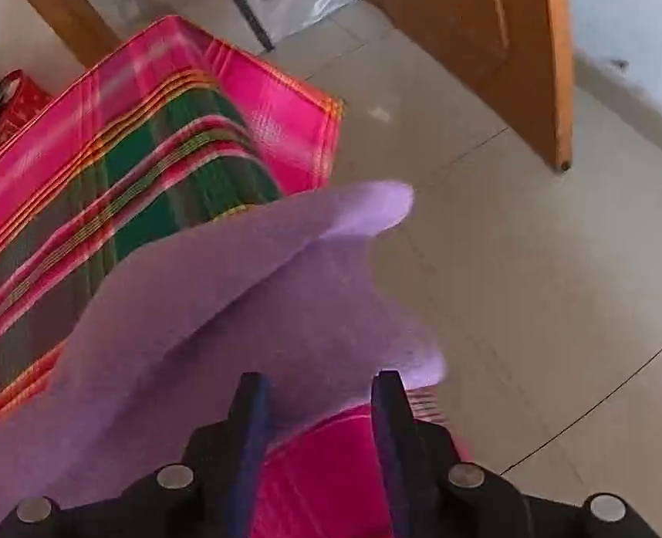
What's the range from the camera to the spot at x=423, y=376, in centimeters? 12.8
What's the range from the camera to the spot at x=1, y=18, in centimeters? 84.8
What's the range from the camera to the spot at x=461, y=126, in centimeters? 105.9
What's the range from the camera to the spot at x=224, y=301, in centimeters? 14.4
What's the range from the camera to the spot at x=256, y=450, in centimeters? 9.4
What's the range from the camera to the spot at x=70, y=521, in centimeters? 6.7
